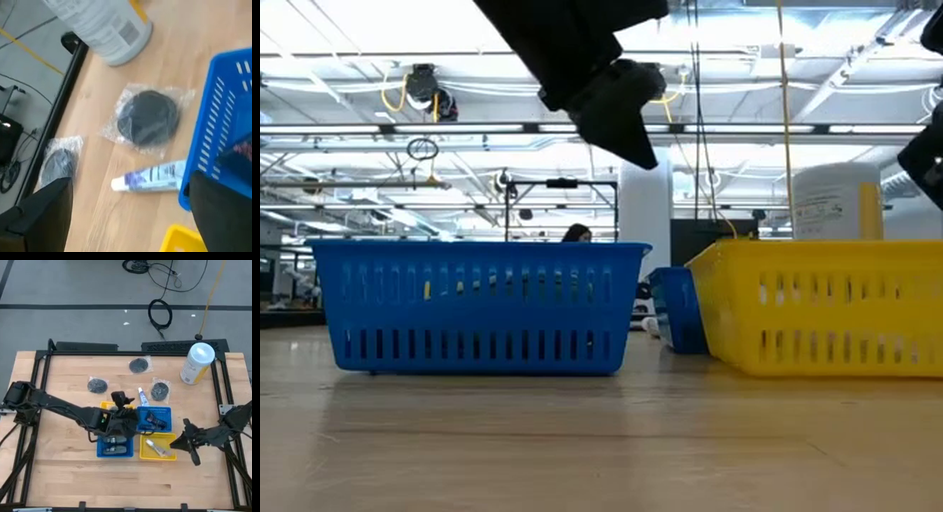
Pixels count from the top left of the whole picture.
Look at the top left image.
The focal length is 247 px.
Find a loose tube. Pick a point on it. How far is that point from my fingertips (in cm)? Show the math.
Where the fingertips would meet: at (129, 181), depth ~ 11.0 cm
Loose tube: at (154, 177), depth ~ 27.3 cm
Ahead = object depth - fingertip depth = 27.3 - 11.0 = 16.3 cm
Right of the fingertips ~ 4.3 cm
Down from the fingertips ~ 2.3 cm
Straight-line distance = sqrt(ahead**2 + right**2 + down**2) = sqrt(16.3**2 + 4.3**2 + 2.3**2) = 17.0 cm
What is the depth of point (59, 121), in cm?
47.8
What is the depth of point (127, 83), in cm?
39.6
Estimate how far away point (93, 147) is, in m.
0.385
